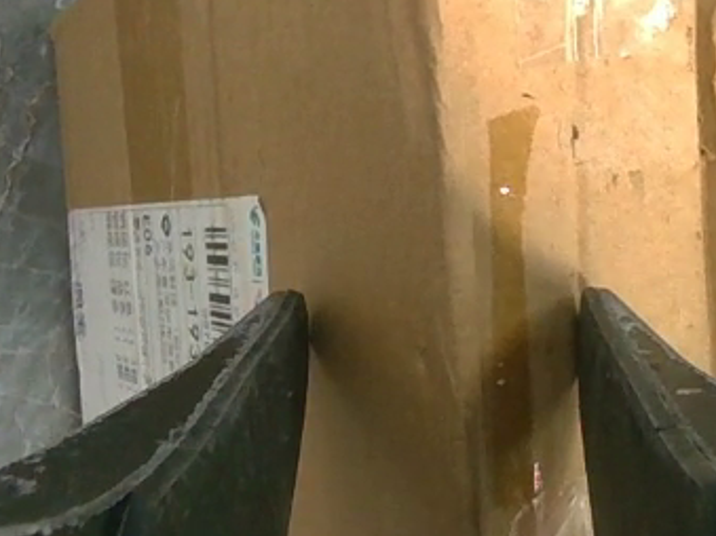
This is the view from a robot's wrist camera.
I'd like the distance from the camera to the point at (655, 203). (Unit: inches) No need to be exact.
6 inches.
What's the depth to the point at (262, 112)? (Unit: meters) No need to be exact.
0.16 meters.
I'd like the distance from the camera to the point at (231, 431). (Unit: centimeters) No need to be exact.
10 centimeters.
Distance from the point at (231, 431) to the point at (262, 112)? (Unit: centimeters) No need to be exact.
8 centimeters.
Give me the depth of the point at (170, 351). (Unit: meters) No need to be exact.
0.21 meters.
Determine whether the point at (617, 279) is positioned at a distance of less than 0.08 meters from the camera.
Nope.
